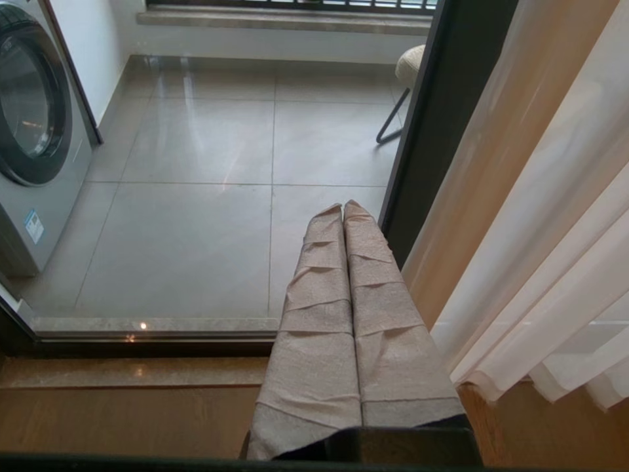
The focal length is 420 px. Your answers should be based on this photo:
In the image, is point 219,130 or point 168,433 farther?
point 219,130

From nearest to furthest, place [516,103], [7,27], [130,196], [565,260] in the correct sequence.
1. [516,103]
2. [565,260]
3. [7,27]
4. [130,196]

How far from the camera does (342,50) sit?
1.983 meters

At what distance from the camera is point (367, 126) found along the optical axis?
6.200 ft

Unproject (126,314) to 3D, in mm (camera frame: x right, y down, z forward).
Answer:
(-565, 238, 1270)

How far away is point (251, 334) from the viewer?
1209mm

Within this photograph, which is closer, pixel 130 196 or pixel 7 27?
pixel 7 27

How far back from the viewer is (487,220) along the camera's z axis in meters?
0.565

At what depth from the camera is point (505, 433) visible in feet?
3.737

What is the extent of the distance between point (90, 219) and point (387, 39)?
4.843ft

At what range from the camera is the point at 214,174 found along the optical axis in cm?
164.2

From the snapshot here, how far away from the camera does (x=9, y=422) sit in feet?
3.437

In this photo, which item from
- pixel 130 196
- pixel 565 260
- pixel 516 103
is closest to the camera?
pixel 516 103

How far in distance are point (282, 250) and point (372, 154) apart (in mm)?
621

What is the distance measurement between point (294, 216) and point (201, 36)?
0.995 meters

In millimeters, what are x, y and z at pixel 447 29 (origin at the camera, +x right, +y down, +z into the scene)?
(174, -270, 557)

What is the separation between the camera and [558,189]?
1.801ft

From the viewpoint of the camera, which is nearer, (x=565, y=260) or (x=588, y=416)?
(x=565, y=260)

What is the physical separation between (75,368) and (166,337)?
255 mm

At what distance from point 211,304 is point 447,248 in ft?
2.904

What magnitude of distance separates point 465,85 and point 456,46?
6.6cm

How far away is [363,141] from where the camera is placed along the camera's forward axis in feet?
5.992

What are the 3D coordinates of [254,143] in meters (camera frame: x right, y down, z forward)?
(-0.246, -0.380, 1.768)
